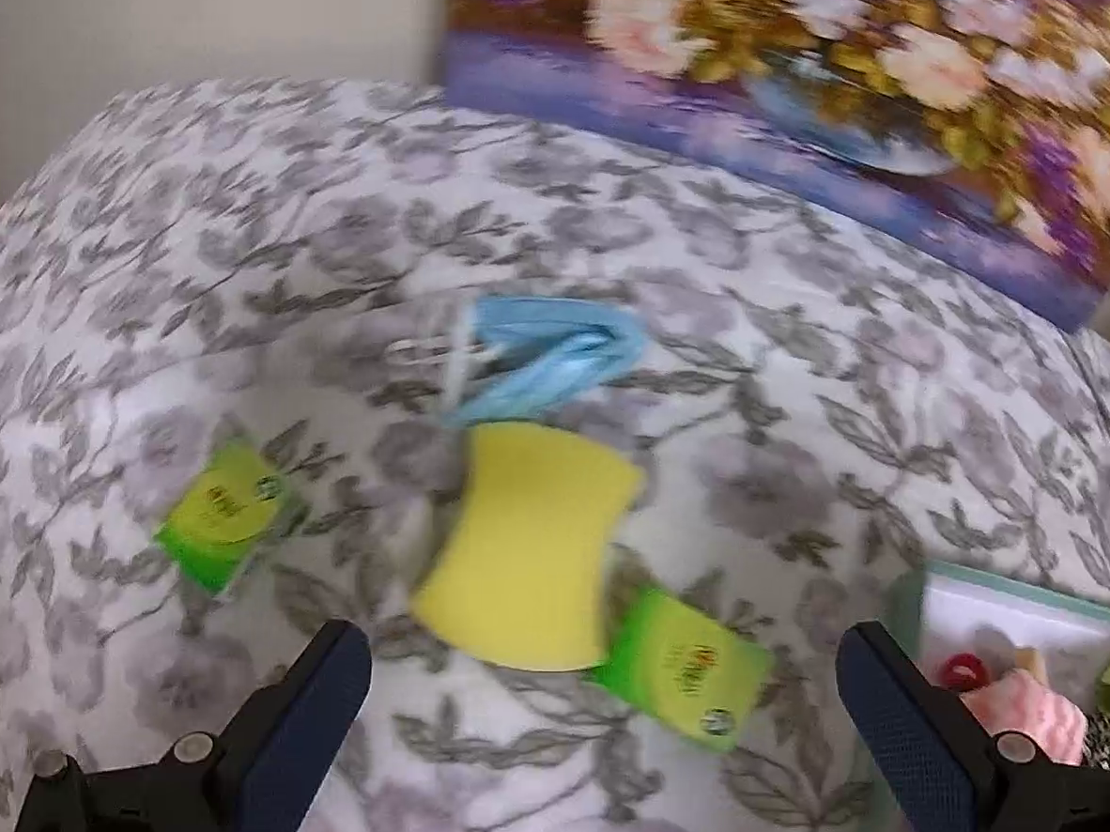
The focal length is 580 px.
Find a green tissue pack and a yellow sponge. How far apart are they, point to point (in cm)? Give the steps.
Green tissue pack: pixel (683, 669), depth ≈ 21.1 cm
Yellow sponge: pixel (510, 592), depth ≈ 20.6 cm
Offset in the image plane ≈ 7.2 cm
Depth offset = 21.1 - 20.6 = 0.5 cm
Distance = sqrt(offset in the image plane^2 + depth offset^2) = sqrt(7.2^2 + 0.5^2) = 7.2 cm
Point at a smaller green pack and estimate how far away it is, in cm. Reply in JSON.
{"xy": [238, 502], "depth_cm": 21.6}
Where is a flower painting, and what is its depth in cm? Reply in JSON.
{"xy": [948, 32], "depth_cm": 24.7}
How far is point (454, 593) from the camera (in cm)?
20.5
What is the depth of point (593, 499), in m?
0.22
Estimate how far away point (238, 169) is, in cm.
34.3
